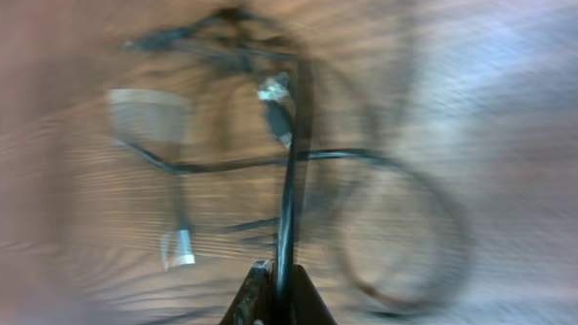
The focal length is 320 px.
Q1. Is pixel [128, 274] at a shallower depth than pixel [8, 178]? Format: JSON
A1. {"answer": true}

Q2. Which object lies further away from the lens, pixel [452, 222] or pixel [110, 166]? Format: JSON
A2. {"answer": "pixel [110, 166]"}

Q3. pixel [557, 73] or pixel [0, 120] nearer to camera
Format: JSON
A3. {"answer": "pixel [557, 73]"}

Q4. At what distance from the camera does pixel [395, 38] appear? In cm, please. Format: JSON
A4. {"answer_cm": 15.6}

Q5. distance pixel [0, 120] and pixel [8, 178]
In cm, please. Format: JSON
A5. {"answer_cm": 8.8}

